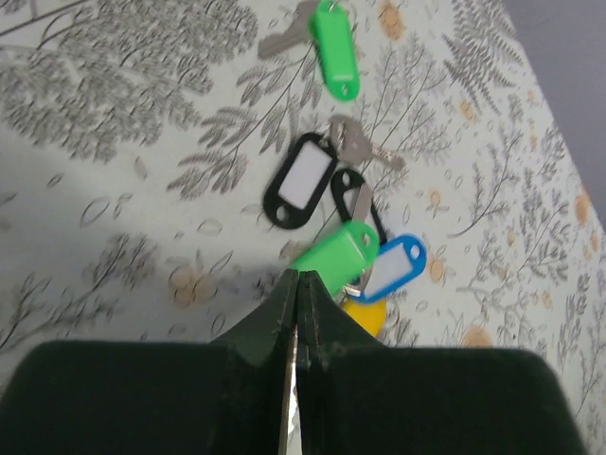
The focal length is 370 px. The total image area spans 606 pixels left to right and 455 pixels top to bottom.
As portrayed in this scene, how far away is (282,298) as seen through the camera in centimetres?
10.9

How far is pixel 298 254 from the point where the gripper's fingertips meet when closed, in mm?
14

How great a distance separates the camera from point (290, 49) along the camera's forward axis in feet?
0.559

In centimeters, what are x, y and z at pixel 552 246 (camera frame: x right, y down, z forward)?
(20.7, 1.2, 30.5)

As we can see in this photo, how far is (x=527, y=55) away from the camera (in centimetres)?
34.9

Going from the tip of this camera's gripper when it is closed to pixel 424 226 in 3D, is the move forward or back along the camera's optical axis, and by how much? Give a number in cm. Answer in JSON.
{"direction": "forward", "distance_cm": 6.3}

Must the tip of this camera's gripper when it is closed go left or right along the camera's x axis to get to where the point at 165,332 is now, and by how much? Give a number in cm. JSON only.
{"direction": "left", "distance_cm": 4.4}

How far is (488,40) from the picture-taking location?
282 millimetres

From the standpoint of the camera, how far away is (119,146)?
124 mm

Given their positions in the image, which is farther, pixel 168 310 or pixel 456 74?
pixel 456 74

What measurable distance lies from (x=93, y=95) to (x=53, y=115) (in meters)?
0.014

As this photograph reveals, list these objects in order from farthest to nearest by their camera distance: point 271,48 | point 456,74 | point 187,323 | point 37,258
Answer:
1. point 456,74
2. point 271,48
3. point 187,323
4. point 37,258

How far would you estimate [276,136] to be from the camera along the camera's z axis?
16.1cm

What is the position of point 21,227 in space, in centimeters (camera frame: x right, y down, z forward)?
(-8.3, -0.2, 10.7)

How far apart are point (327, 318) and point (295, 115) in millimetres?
106

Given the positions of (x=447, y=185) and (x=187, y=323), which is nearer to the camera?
(x=187, y=323)

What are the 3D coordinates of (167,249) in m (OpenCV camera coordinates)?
(-0.049, 0.006, 0.130)

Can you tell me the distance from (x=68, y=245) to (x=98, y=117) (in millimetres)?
43

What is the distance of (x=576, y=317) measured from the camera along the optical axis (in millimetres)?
317

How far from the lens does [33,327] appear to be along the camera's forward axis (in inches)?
4.16

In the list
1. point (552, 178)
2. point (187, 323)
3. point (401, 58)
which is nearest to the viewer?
point (187, 323)

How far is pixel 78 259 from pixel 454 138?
0.727 feet

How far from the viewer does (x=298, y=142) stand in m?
0.164

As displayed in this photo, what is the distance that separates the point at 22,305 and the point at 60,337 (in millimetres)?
14

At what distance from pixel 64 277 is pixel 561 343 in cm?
34.7

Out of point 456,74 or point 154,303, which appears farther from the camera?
point 456,74

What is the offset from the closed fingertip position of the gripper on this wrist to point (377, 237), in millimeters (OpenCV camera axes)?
(37, -16, 23)
